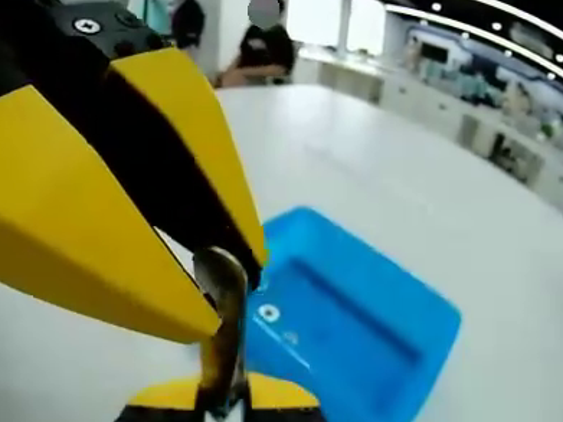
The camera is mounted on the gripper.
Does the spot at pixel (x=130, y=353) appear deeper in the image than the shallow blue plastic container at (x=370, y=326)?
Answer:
no
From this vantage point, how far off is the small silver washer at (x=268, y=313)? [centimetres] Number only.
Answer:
23.4
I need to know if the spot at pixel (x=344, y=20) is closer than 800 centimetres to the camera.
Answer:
yes
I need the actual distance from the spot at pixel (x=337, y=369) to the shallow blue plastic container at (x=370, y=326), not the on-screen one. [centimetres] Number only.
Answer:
5.3
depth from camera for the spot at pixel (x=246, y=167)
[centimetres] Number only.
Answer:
44.6
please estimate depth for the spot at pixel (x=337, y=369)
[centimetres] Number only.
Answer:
20.1
